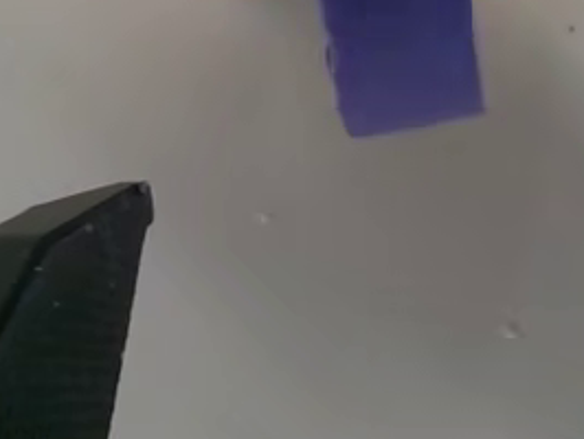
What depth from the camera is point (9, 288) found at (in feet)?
0.238

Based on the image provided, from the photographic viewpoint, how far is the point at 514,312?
0.190 m

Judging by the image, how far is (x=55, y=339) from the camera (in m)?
0.078

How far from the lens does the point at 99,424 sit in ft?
0.289

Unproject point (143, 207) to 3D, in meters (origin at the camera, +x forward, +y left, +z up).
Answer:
(0.102, 0.017, 0.002)

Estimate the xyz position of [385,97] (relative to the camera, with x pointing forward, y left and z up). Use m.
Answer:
(0.124, -0.013, 0.018)

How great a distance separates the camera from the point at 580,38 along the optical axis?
193mm

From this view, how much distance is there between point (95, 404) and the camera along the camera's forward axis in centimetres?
8.7

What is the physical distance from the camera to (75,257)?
8.3cm

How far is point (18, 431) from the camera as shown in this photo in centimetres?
7.1

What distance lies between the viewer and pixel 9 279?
0.073 m
